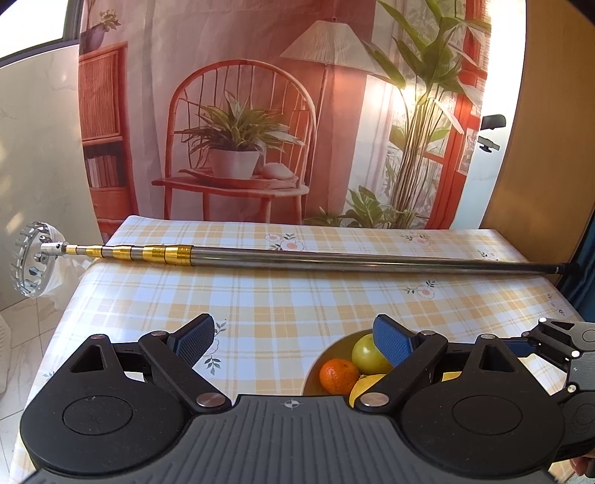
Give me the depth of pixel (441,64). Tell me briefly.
Looks like 54.9 cm.
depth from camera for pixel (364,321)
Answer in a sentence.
The depth is 33.4 cm.
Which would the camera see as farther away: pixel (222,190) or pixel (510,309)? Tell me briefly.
Farther: pixel (222,190)
